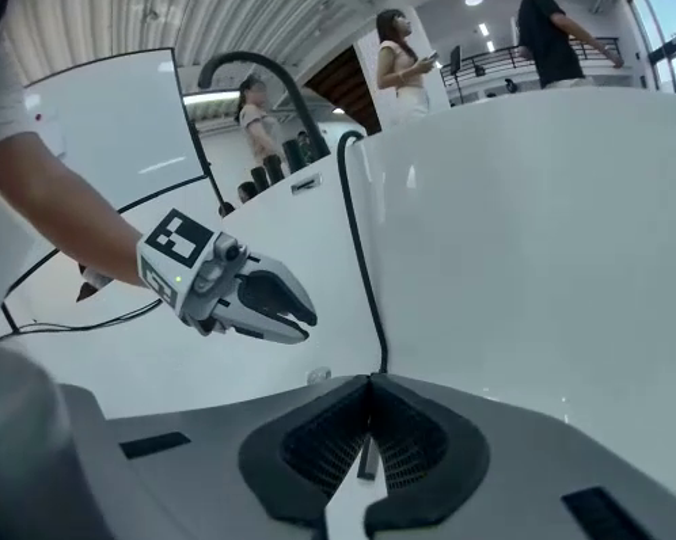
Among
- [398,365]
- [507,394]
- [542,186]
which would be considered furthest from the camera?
[398,365]

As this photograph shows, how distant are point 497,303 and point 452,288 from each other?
7.1cm

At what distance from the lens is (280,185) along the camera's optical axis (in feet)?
1.740

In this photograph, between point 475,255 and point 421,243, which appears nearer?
point 475,255

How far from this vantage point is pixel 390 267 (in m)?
0.358

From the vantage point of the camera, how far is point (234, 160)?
12.685 feet

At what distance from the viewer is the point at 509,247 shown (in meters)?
0.216

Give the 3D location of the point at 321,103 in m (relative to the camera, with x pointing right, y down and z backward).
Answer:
(-0.521, -3.894, -4.130)

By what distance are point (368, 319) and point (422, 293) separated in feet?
0.447

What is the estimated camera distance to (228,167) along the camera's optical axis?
3.834m

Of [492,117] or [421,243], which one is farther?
[421,243]

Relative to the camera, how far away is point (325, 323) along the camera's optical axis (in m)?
0.504

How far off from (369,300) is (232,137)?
493.7 cm

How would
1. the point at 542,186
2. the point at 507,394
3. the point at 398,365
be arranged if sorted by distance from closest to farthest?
the point at 542,186
the point at 507,394
the point at 398,365

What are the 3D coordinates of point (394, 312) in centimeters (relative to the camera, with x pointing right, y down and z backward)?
(10.4, 8.1, -37.1)

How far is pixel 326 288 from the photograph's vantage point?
486 millimetres

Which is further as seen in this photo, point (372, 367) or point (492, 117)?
point (372, 367)

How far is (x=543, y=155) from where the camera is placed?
0.157 meters

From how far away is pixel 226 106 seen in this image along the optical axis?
323.9cm

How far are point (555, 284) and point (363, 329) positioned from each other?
0.354 meters

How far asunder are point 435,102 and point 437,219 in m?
2.727

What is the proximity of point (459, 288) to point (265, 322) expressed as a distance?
0.882ft

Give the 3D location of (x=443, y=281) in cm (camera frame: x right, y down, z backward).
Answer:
(16.3, 1.8, -29.4)
